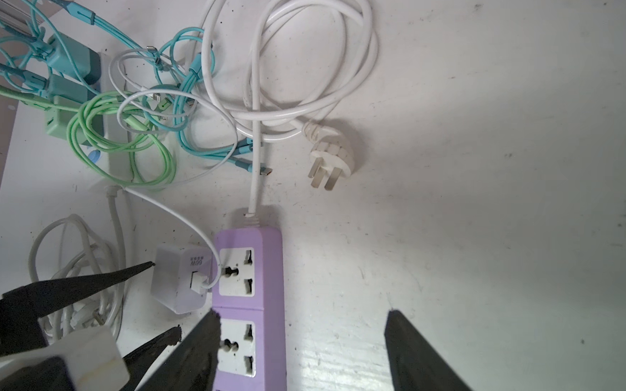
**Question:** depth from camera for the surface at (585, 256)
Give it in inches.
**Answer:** approximately 5.6 inches

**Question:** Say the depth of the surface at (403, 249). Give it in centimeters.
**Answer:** approximately 17.5 centimeters

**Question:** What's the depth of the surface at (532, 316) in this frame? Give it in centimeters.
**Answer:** approximately 14.6 centimeters

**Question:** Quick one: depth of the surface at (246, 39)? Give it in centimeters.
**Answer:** approximately 25.7 centimeters

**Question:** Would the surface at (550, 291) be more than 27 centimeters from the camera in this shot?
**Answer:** no

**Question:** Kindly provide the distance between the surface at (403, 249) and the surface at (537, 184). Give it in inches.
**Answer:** approximately 3.4 inches

